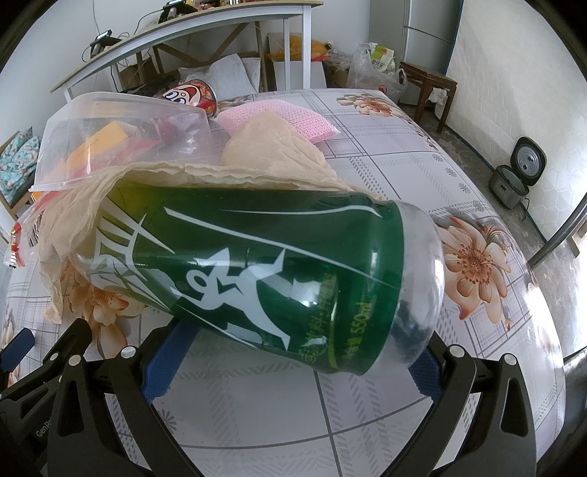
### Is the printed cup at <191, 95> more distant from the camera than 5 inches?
yes

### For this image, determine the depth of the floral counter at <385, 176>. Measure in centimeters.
approximately 18.4 centimeters

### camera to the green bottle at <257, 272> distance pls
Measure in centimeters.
approximately 6.0 centimeters

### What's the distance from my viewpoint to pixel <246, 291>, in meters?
approximately 0.061 meters

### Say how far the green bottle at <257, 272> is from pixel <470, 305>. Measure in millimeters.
approximately 142 millimeters

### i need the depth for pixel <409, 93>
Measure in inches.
approximately 50.4 inches

